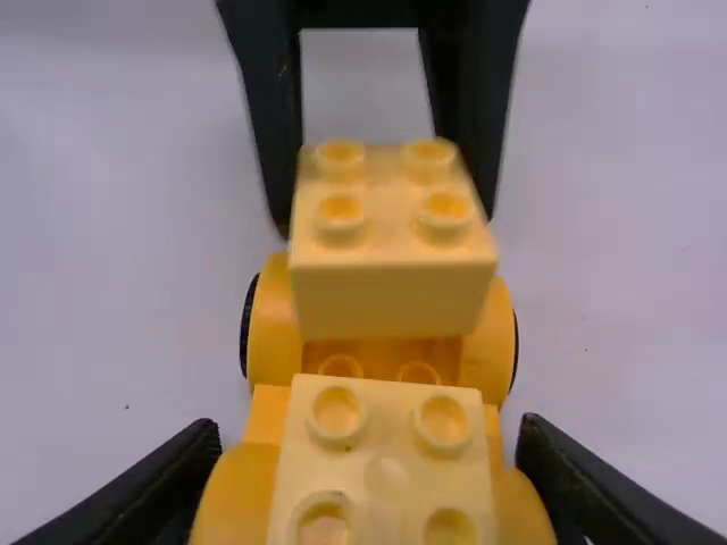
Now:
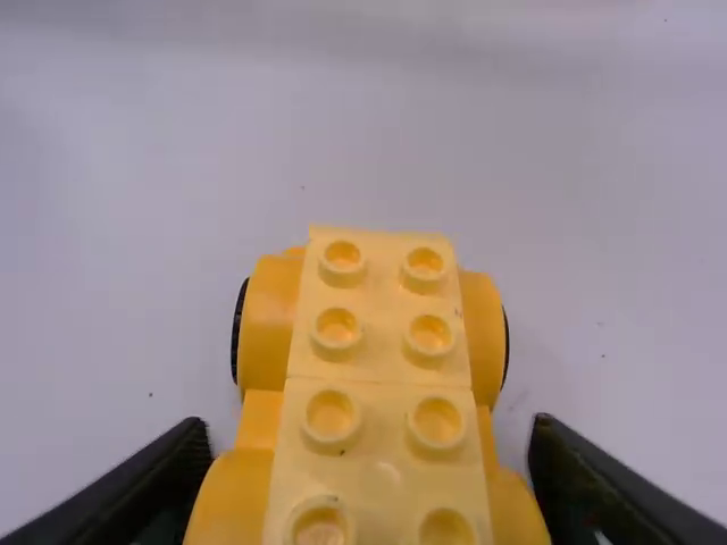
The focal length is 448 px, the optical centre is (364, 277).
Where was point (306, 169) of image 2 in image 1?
hidden
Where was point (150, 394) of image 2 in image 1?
[160, 396]
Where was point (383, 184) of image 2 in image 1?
hidden
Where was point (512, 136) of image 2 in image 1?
hidden
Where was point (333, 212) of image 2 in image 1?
hidden
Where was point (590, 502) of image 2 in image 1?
on the gripper
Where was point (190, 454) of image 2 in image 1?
on the gripper
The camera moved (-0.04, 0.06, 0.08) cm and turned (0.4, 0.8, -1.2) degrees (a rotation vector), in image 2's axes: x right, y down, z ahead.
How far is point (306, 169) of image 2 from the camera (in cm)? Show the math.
In image 1: hidden, so can't triangulate
Depth by eye ≈ 17.2 cm
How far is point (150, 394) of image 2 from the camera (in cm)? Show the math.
In image 1: (160, 396)
Lens distortion: small
With the camera's turn undone = (160, 396) rotated by (-0.4, -0.8, 1.2) degrees = (150, 396)
Parallax in y = 396 − 394 = 2 px, too small to triangulate
Depth by eye ≈ 11.0 cm
